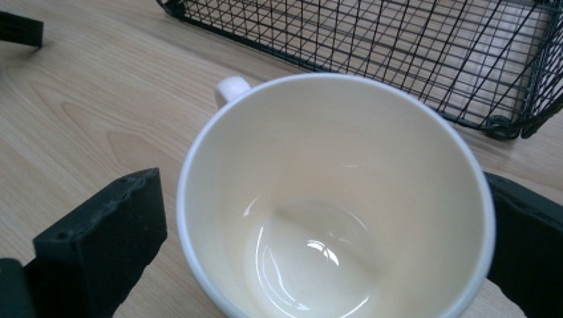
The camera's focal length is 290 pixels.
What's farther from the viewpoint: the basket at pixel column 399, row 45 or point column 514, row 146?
The basket at pixel column 399, row 45.
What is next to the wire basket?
A white mug.
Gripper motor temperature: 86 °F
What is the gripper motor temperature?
86 °F
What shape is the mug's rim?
The mug's rim is round.
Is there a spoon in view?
No, there is no spoon in view.
